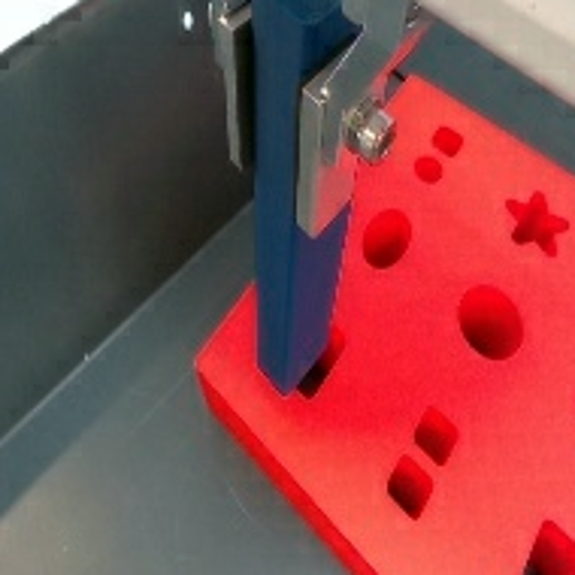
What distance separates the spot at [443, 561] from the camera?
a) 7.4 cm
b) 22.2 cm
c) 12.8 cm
b
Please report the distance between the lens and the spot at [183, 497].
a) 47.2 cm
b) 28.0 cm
b
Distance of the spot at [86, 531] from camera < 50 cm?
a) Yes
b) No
a
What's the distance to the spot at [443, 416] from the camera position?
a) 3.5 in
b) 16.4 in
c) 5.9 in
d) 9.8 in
d
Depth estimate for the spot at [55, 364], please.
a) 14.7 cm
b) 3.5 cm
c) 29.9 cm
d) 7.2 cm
c
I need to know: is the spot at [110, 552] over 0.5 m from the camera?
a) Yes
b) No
b
